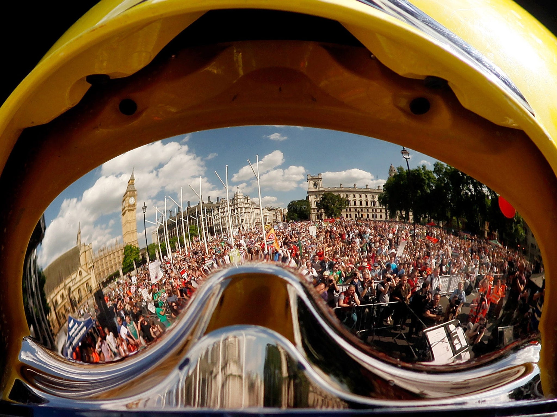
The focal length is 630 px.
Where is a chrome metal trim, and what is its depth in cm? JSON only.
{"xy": [191, 341], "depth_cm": 22.6}
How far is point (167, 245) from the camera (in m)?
0.23
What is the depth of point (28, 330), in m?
0.23
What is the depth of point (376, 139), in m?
0.23
